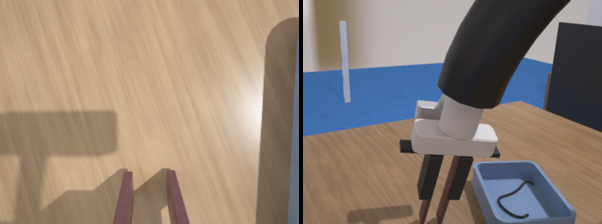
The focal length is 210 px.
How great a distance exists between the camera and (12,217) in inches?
5.23

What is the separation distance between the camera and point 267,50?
0.118 m

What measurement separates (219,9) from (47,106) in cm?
11.9

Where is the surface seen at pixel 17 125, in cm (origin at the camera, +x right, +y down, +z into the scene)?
(-8.4, 0.9, 13.5)

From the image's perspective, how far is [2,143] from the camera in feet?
0.446

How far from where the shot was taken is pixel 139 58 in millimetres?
127

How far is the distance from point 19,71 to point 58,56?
0.027 m

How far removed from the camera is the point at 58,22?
135mm

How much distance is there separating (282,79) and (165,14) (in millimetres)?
76

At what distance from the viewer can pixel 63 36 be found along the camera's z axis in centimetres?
13.4

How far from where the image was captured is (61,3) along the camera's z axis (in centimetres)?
13.5

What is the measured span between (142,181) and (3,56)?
0.393 ft

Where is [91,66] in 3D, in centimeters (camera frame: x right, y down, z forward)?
(-3.5, -2.8, 13.0)

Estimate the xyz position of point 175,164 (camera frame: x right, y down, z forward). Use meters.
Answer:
(0.015, 0.030, 0.121)

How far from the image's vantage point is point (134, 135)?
0.125 m

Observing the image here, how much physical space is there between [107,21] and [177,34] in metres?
0.043

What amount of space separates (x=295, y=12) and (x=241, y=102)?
0.058 m

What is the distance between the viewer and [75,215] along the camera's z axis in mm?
128
